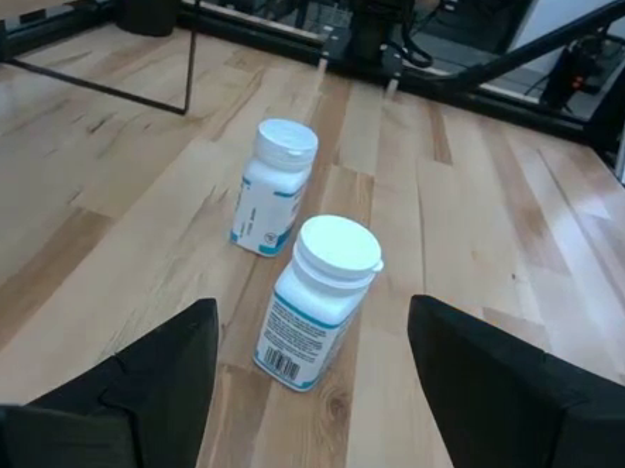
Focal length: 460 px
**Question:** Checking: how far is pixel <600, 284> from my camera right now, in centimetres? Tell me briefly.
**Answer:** From the lens, pixel <600, 284> is about 40.9 centimetres away.

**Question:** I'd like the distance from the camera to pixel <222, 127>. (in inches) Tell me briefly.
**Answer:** The distance between the lens and pixel <222, 127> is 18.0 inches.

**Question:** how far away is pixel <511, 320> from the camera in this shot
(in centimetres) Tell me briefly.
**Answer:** Pixel <511, 320> sits 33.7 centimetres from the camera.

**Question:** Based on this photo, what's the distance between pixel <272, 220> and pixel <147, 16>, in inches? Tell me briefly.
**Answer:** From pixel <272, 220> to pixel <147, 16> it is 18.5 inches.

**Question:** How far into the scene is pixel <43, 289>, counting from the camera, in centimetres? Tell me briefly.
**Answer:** In camera coordinates, pixel <43, 289> has a depth of 24.4 centimetres.

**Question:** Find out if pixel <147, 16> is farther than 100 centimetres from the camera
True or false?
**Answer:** False

